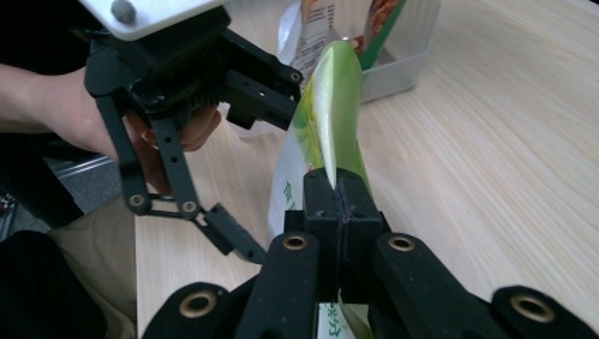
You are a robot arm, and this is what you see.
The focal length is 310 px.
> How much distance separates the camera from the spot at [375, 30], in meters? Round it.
That's 0.31 m.
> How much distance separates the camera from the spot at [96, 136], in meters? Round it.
That's 0.19 m.
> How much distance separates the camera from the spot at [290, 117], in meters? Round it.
That's 0.18 m.
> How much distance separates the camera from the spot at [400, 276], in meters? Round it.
That's 0.06 m.
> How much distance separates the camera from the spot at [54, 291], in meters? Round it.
That's 0.33 m.
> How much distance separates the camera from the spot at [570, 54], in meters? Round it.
That's 0.34 m.
